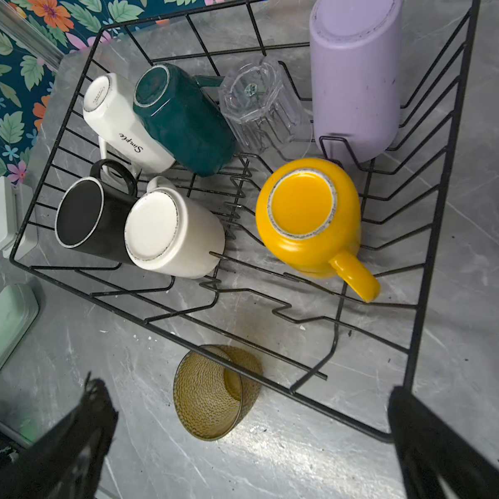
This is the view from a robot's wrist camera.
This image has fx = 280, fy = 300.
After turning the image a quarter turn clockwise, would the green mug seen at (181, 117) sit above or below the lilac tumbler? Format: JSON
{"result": "above"}
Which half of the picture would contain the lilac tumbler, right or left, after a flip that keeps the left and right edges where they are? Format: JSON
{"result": "right"}
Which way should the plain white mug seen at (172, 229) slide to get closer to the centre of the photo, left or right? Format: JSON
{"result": "right"}
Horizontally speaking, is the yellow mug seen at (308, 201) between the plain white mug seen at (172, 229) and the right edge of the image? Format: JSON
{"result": "yes"}
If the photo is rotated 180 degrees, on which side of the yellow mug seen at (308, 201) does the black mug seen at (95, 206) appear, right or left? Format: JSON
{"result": "right"}
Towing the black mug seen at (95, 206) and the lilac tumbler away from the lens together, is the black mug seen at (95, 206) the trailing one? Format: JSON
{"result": "no"}
